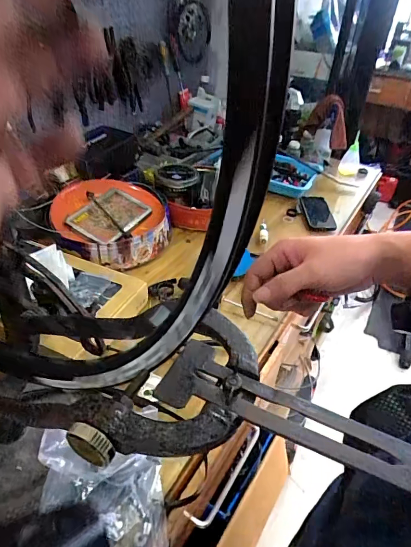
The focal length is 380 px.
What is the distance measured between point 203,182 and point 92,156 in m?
0.325

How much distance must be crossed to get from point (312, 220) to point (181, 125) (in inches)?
24.45

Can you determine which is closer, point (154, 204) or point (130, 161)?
point (154, 204)

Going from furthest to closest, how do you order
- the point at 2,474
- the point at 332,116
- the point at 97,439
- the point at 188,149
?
the point at 332,116 → the point at 188,149 → the point at 2,474 → the point at 97,439

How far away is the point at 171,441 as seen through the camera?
0.686 feet

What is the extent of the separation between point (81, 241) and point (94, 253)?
37 millimetres

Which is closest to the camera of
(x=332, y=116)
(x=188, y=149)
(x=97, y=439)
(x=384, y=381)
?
(x=97, y=439)

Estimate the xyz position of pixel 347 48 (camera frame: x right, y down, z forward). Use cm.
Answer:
(63.4, -100.5, 170.1)

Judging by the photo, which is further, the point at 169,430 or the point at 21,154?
the point at 21,154

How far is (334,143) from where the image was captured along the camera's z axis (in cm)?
160.2

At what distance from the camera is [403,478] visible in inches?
7.60

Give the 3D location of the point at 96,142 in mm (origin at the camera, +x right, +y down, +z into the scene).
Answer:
(-311, -375, 1092)

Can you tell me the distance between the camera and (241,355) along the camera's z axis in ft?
0.830

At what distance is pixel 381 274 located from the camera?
36.5 cm

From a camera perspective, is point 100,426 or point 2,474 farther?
point 2,474

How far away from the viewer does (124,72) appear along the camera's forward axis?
1094 millimetres

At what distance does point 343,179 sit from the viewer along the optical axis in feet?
4.497

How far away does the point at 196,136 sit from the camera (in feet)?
4.484

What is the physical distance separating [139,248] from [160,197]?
25.3 cm

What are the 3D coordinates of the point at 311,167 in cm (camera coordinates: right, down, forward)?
(38.1, -38.3, 137.1)

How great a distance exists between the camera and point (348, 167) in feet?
4.787

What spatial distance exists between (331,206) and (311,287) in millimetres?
977

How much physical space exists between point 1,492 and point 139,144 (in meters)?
1.008
